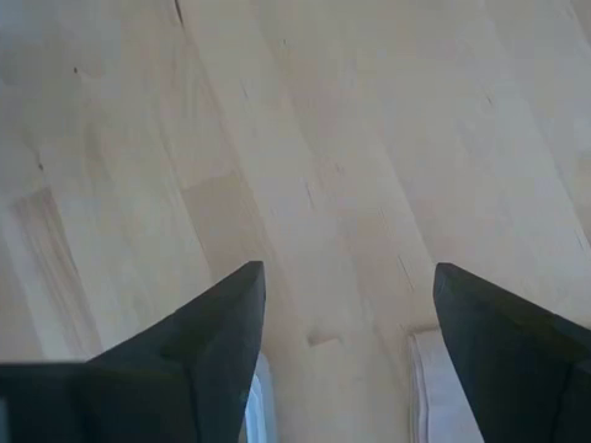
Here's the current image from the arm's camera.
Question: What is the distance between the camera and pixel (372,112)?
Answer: Somewhere near 26.0 cm.

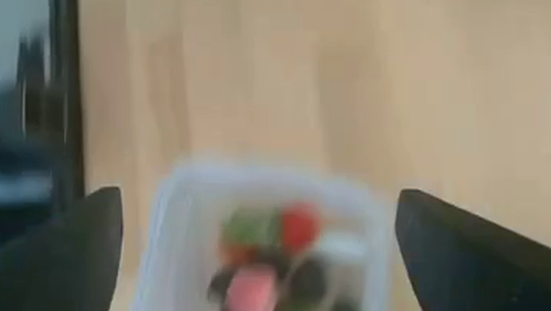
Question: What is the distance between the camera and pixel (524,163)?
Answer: Somewhere near 29.3 cm.

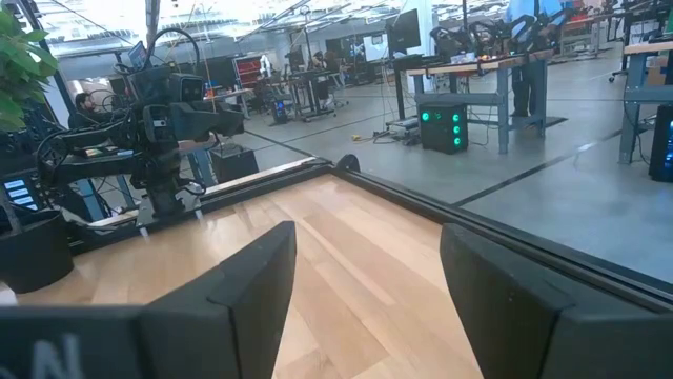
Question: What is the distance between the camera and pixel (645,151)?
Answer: Somewhere near 287.5 cm.

